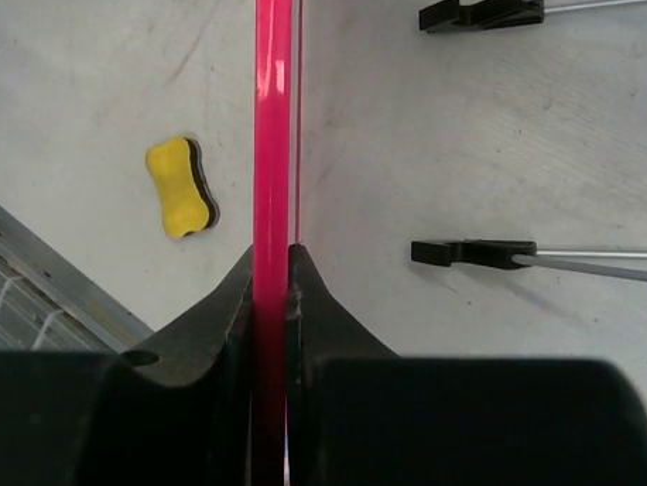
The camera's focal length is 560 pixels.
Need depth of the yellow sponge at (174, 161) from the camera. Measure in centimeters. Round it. 41 cm
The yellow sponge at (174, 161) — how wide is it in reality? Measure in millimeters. 36 mm
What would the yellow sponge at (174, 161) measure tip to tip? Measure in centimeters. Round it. 7 cm
